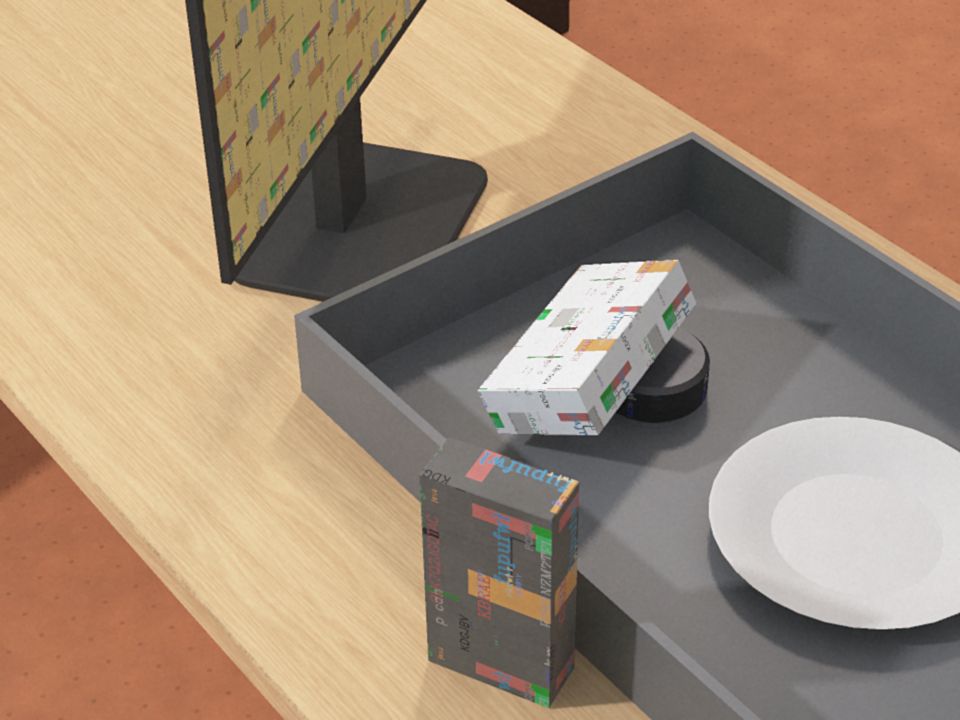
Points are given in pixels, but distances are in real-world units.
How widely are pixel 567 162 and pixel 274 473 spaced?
462 mm

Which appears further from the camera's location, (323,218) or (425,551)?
(323,218)

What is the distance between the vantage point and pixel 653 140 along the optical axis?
1.725m

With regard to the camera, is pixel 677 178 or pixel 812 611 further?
pixel 677 178

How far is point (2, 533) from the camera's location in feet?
7.241

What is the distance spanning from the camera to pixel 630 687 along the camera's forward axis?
122.0cm

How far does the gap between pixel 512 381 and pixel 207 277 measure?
1.107 feet

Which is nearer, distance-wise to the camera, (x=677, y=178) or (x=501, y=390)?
(x=501, y=390)

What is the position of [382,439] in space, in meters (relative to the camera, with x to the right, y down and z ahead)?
(-0.071, 0.058, 1.378)

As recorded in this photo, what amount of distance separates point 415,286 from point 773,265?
1.017ft

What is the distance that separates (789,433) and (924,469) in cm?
9.9

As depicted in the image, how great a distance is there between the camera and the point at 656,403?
4.624 ft

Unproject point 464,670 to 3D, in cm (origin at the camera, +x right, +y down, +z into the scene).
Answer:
(-1.0, 20.3, 124.1)

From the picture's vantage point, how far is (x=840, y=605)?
4.160 ft

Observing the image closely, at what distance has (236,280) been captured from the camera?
5.140ft

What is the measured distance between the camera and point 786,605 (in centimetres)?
125.8

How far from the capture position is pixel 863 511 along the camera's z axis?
1.346 meters

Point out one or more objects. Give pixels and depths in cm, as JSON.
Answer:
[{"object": "monitor", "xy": [296, 113], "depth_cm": 141.9}, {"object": "box", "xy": [588, 349], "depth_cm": 136.1}]
